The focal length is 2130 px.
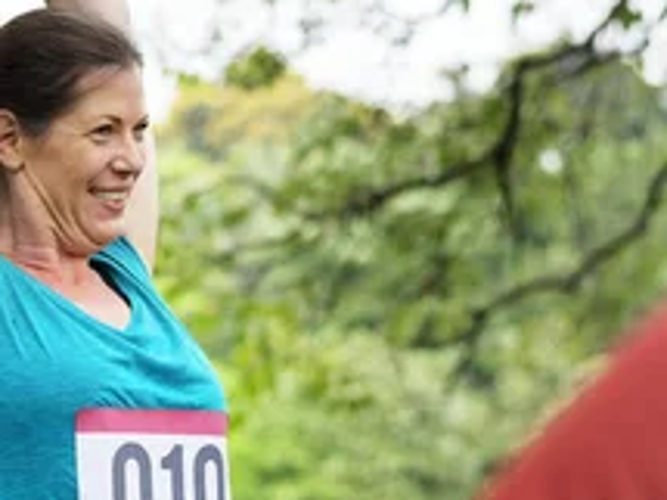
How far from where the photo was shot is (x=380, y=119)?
9.62 meters

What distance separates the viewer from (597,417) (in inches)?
35.1

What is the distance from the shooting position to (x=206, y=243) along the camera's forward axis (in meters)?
9.21

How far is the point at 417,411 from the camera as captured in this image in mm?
39908

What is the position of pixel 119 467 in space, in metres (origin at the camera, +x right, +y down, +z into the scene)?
(-0.33, 0.33, 3.26)

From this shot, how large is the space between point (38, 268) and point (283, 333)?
6.02 meters

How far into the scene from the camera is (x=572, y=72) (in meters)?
9.57

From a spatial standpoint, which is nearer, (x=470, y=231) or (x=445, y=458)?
(x=470, y=231)

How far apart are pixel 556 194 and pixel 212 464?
267 inches

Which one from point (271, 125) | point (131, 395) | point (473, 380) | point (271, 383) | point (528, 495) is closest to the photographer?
point (528, 495)

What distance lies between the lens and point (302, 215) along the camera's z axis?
9629 mm

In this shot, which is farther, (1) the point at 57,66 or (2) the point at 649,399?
(1) the point at 57,66

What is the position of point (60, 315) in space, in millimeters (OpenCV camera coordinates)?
(-431, 103, 3352)

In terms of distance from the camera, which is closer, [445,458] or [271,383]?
[271,383]

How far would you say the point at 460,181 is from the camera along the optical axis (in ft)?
33.7

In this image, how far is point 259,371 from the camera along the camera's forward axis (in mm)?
9237

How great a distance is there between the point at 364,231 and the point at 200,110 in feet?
66.5

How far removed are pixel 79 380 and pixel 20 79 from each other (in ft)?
1.99

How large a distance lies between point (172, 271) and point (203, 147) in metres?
29.1

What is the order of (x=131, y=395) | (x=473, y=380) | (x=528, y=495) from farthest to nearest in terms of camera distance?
(x=473, y=380) > (x=131, y=395) > (x=528, y=495)

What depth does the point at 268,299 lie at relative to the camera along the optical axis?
1013cm

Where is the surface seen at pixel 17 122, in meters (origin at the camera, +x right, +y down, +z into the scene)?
(-0.54, -0.22, 3.62)

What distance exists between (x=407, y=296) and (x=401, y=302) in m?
0.11
